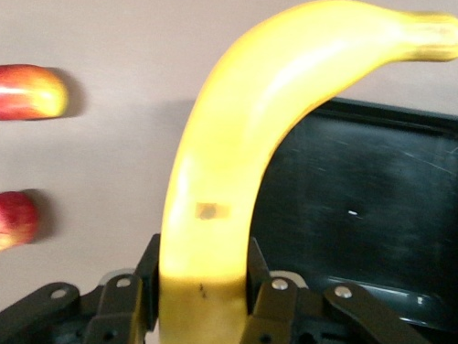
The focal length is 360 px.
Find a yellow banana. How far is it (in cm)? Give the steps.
Position in the image: (314, 48)
Edge pixels: (160, 292), (378, 7)
Size in pixels = sqrt((378 - 160)^2 + (292 - 7)^2) = 359 px
Actual size ≈ 12.7 cm
Depth = focal length * actual size / size in pixels = 360 * 12.7 / 359 = 12.7 cm
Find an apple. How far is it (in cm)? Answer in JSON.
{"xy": [1, 220], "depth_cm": 38.3}
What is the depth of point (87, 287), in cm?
44.3
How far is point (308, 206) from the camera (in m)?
0.40
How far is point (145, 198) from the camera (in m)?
0.43
